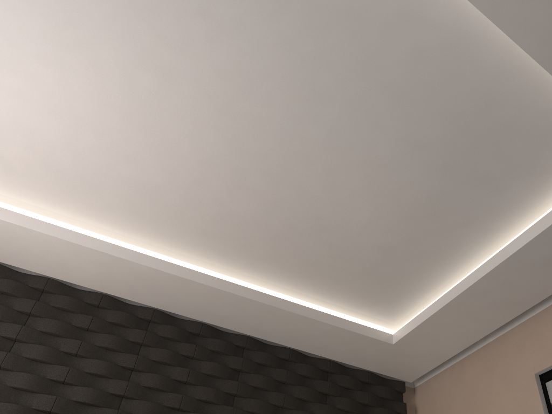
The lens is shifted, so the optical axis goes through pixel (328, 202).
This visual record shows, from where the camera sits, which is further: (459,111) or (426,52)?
(459,111)

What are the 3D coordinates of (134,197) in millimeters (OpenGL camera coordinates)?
(-1288, 35, -3153)

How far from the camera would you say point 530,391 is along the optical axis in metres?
3.35

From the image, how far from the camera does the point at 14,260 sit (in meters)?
3.46

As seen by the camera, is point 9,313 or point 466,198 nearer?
point 466,198

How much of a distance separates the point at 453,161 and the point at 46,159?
2489 millimetres

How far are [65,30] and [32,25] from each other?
0.16 m

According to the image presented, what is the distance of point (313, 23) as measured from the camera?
7.27ft

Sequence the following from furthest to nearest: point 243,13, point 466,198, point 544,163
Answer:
1. point 466,198
2. point 544,163
3. point 243,13

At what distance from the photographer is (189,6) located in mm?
2193

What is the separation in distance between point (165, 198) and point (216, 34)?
1283 millimetres

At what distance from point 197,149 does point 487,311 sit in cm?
240

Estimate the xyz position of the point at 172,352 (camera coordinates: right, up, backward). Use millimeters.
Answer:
(-1203, -1160, -3668)

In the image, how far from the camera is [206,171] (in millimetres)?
2945

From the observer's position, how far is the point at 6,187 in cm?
316

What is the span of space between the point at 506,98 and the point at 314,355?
114 inches

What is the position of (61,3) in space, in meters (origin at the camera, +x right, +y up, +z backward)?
(-1.25, 0.93, -2.22)

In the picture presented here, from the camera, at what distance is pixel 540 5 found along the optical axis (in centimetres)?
191

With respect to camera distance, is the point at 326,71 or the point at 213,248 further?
the point at 213,248

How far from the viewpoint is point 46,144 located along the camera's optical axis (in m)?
2.86

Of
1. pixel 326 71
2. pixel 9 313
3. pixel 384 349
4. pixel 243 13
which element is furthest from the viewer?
pixel 384 349

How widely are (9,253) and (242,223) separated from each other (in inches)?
67.1

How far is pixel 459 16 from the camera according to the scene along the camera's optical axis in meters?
2.15
